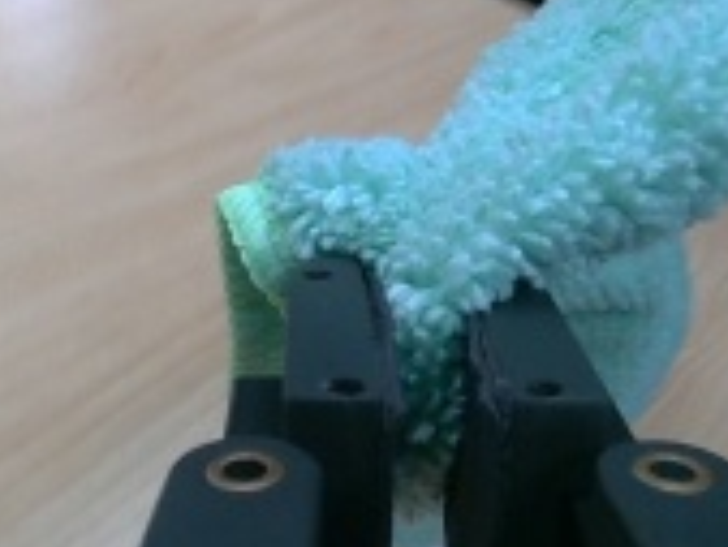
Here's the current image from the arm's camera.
Question: So how far away from us is the spot at <269, 432> in this picture? Report lengths in centimetres.
Answer: 9.2 centimeters from the camera.

Question: Camera-to-mint-green terry cloth at <592, 152> range? Report lengths in centimetres.
Answer: The mint-green terry cloth at <592, 152> sits about 11.5 centimeters away.

Question: how much further is the spot at <183, 290> than the spot at <299, 316> from the cam
Report lengths in centimetres.
Answer: That's about 24.6 centimeters.

Question: Does the camera see the spot at <467, 536> from a shorter distance than the spot at <316, 36>?
Answer: Yes

Question: The spot at <161, 307> is how far from the camera? Report lengths in centimetres.
Answer: Maybe 33.7 centimeters.

Question: Please determine how far apart the spot at <161, 307> and the spot at <299, 316> are. Report lengths in centimetres.
Answer: They're about 24.7 centimeters apart.

Question: camera to the spot at <333, 277> distance pls
Report lengths in centimetres.
Answer: Roughly 11.0 centimeters.

Question: Length of the straight line joining the spot at <467, 536> and the mint-green terry cloth at <592, 152>? Report lengths in centimetres.
Answer: The distance is about 5.0 centimeters.

